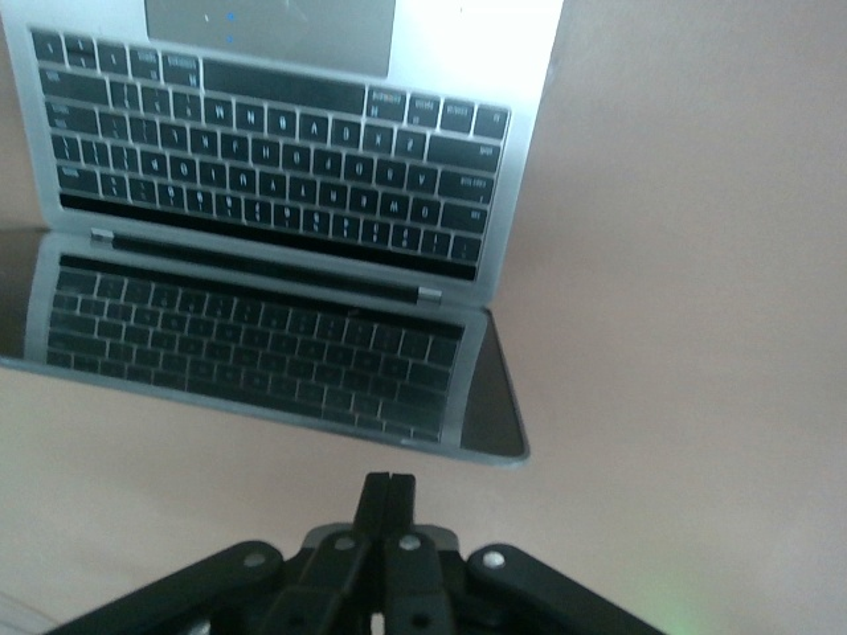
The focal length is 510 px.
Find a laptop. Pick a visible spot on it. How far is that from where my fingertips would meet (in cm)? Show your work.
Where the fingertips would meet: pixel (393, 505), depth ~ 16.4 cm
Laptop: pixel (266, 172), depth ~ 30.8 cm
Forward = object depth - fingertip depth = 30.8 - 16.4 = 14.4 cm
Right of the fingertips ~ -8.6 cm
Down from the fingertips ~ -14.8 cm
Straight-line distance = sqrt(forward**2 + right**2 + down**2) = sqrt(14.4**2 + (-8.6)**2 + (-14.8)**2) = 22.4 cm
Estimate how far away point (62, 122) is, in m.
0.309
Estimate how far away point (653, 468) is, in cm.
38.1
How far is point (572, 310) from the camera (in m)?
0.333
